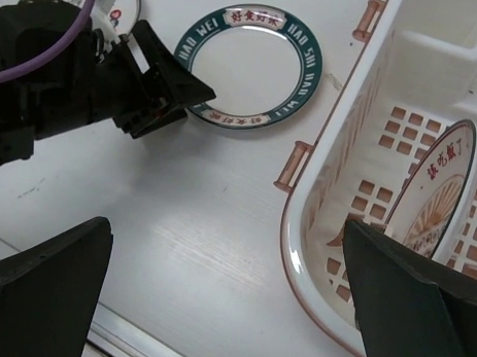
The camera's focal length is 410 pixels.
Operator: How far are the tips of the gripper jaws from the oval pale-pink plastic dish rack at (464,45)? Use cm. Just the number.
Robot: 41.0
